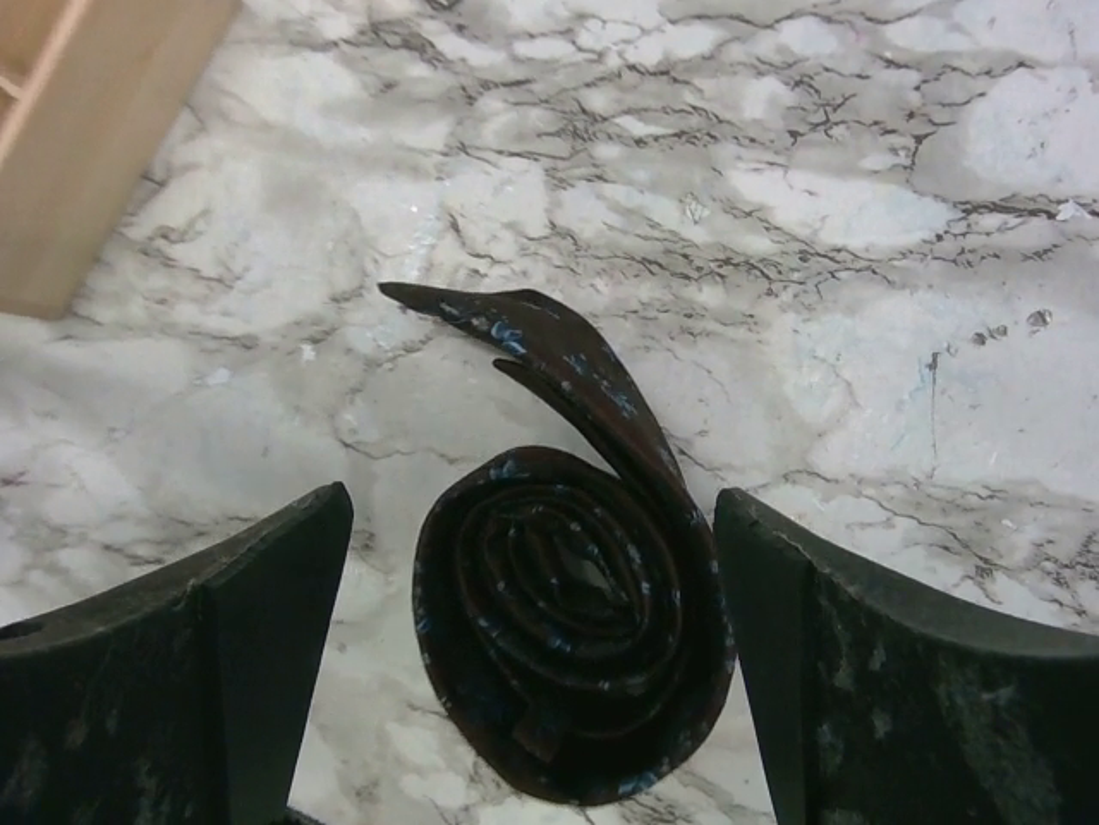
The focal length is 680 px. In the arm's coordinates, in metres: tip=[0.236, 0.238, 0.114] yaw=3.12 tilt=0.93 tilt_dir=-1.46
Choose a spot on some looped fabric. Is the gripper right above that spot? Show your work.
Looped fabric: pixel (574, 628)
Where the gripper would land: (566, 491)
Offset right in the picture ≈ 0.001 m
Offset up in the picture ≈ -0.041 m
Picture right, in the arm's axes = (cos(yaw), sin(yaw)) = (cos(3.12), sin(3.12)) = (-1.000, 0.022)
Picture up, in the arm's axes = (-sin(yaw), cos(yaw)) = (-0.022, -1.000)
Move = offset right * picture right + offset up * picture up = 0.001 * (-1.000, 0.022) + (-0.041) * (-0.022, -1.000) = (0.000, 0.041) m
New position = tip + move = (0.236, 0.238) + (0.000, 0.041) = (0.236, 0.279) m
Distance to move = sqrt(0.000^2 + 0.041^2) = 0.041 m
Lined up (within 0.02 m)? 0.041 >= 0.02, so no
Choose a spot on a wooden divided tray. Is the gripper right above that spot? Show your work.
Wooden divided tray: pixel (97, 73)
Where the gripper would land: (566, 491)
Offset right in the picture ≈ -0.173 m
Offset up in the picture ≈ 0.153 m
Picture right, in the arm's axes = (cos(yaw), sin(yaw)) = (cos(3.12), sin(3.12)) = (-1.000, 0.022)
Picture up, in the arm's axes = (-sin(yaw), cos(yaw)) = (-0.022, -1.000)
Move = offset right * picture right + offset up * picture up = -0.173 * (-1.000, 0.022) + 0.153 * (-0.022, -1.000) = (0.170, -0.157) m
New position = tip + move = (0.236, 0.238) + (0.170, -0.157) = (0.406, 0.081) m
Distance to move = sqrt(0.170^2 + (-0.157)^2) = 0.231 m
Lined up (within 0.02 m)? 0.231 >= 0.02, so no
